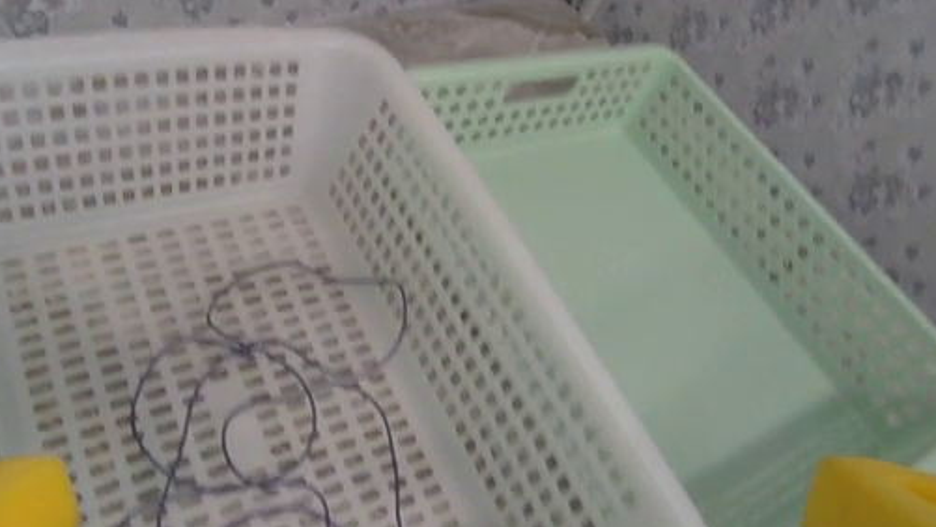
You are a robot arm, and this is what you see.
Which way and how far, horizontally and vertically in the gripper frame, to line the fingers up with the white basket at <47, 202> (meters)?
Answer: Go 0.21 meters left and 0.08 meters down.
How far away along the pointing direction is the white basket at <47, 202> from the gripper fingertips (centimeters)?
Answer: Close to 28 centimeters.
